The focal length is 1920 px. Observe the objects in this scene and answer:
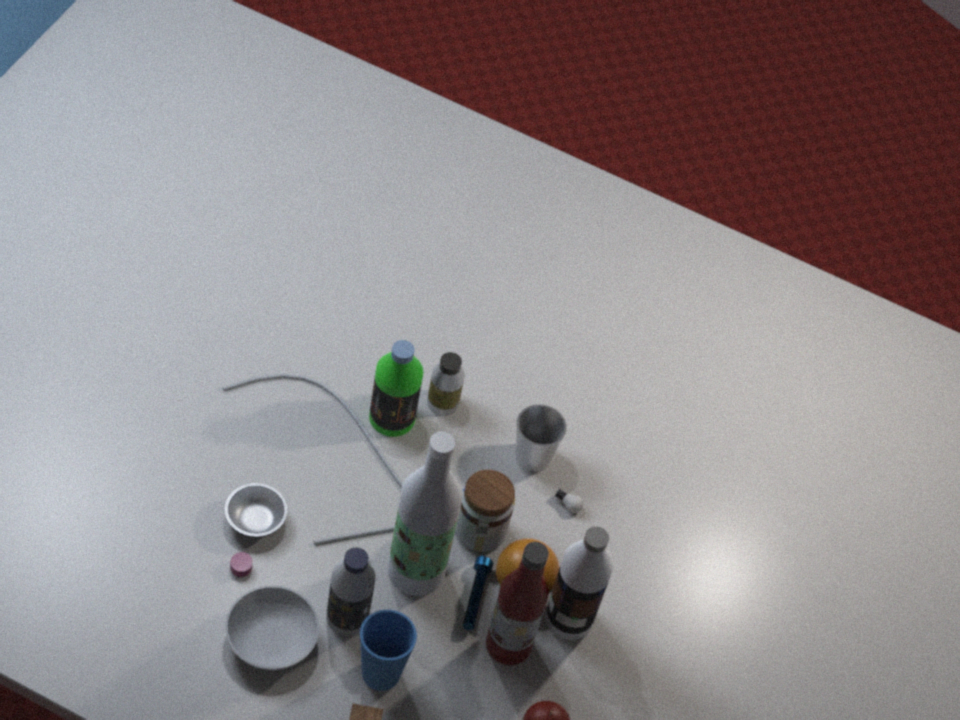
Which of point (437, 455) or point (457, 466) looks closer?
point (437, 455)

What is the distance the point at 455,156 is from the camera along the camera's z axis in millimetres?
2944

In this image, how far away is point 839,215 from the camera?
13.889 feet

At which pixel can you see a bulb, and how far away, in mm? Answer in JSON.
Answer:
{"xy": [570, 501], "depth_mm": 2571}

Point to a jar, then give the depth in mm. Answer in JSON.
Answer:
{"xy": [485, 510], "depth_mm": 2450}

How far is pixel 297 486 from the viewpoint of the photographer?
2553 millimetres

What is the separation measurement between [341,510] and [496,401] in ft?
0.94

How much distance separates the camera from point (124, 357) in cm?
264.1

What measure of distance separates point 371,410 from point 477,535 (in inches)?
9.60

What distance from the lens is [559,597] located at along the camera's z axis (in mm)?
2410

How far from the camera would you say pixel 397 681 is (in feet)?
7.84

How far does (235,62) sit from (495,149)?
43.2 centimetres

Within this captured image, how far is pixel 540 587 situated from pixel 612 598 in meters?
0.23

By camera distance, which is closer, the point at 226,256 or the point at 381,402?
the point at 381,402

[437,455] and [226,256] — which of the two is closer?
[437,455]

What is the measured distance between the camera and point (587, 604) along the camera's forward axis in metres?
2.40

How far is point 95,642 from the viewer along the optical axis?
7.807ft

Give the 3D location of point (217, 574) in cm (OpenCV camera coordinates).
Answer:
(-33.7, 27.5, 245.9)

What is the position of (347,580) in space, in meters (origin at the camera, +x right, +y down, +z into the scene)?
(-0.162, 0.269, 2.340)
